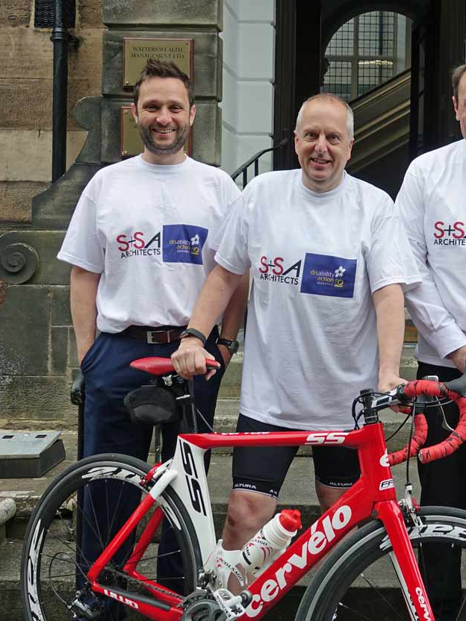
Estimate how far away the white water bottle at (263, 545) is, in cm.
282.6
